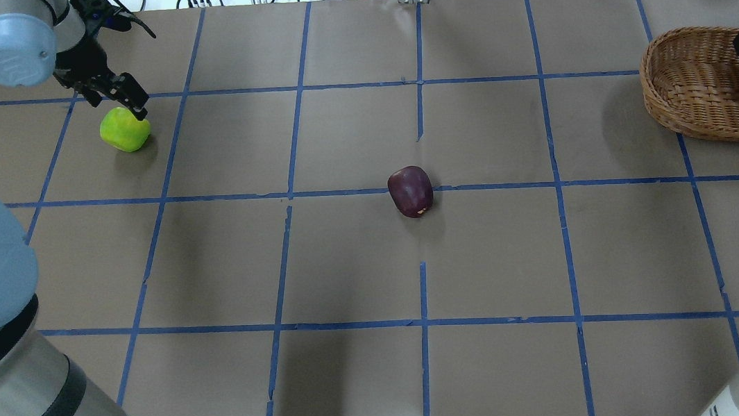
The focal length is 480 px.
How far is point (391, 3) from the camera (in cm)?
107.0
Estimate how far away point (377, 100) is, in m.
0.969
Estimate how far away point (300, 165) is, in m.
0.916
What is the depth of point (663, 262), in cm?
80.6
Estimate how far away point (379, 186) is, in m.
0.891
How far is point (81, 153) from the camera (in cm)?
95.5
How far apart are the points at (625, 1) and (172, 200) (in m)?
1.008
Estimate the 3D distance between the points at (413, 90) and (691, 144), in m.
0.533
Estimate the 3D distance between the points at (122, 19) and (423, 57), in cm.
53.6
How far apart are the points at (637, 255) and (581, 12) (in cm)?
54.0
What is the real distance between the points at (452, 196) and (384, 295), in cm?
21.3
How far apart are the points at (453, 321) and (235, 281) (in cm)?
37.7
